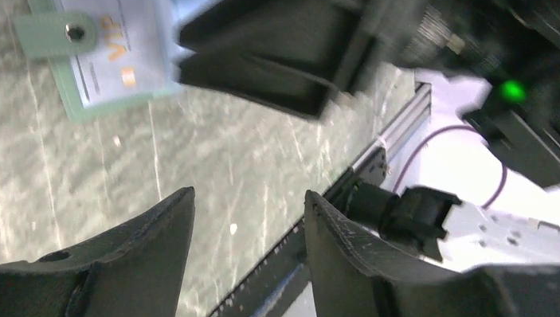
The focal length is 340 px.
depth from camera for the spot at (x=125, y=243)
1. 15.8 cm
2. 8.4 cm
2
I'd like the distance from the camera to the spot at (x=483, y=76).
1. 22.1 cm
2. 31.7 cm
1
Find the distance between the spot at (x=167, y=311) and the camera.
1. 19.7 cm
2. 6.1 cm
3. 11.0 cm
3
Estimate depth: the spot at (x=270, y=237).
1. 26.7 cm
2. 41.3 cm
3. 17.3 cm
2
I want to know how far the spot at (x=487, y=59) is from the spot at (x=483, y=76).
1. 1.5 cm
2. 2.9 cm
1
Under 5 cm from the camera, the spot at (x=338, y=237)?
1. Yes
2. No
2
